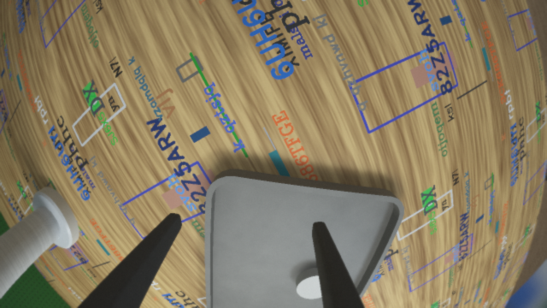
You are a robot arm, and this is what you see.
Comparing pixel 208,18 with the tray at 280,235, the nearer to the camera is pixel 208,18.
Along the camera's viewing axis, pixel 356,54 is 16.7 cm out.
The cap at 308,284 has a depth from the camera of 21.6 cm.
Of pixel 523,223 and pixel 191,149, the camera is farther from pixel 523,223.
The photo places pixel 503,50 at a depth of 15.4 cm.
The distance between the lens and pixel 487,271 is 26.0 cm.
